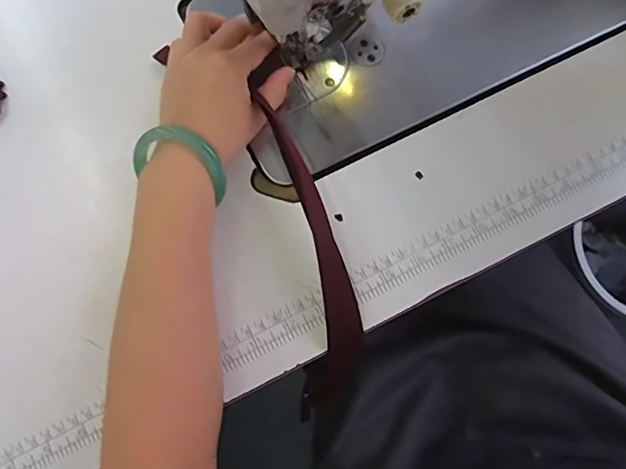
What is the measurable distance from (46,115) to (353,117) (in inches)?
9.30

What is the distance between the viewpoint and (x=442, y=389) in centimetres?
51.0

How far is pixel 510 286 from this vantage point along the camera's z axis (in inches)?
20.34

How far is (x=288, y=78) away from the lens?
39.2 centimetres

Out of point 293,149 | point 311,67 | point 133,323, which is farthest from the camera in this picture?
point 311,67

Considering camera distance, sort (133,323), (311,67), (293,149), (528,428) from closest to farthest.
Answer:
(133,323)
(293,149)
(311,67)
(528,428)

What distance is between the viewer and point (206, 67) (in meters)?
0.341

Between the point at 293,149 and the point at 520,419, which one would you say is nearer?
the point at 293,149

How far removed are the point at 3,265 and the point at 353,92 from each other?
0.941ft

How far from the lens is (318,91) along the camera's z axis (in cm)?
39.9

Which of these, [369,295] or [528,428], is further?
[528,428]

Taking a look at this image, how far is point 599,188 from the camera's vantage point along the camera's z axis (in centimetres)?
37.9

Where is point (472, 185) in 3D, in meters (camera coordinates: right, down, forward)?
(0.118, -0.036, 0.381)

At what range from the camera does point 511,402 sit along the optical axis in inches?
19.65

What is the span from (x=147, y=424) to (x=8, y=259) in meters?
0.174

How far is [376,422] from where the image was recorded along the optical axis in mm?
495

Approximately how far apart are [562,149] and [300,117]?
19.7cm

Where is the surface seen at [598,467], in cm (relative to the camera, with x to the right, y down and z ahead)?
(24.1, 19.7, 43.6)

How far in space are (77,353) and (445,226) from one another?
0.904 ft

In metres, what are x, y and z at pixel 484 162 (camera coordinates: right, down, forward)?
(0.127, -0.053, 0.383)

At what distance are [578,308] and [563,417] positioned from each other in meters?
0.117

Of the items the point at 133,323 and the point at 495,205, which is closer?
the point at 133,323

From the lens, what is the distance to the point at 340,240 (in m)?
0.374
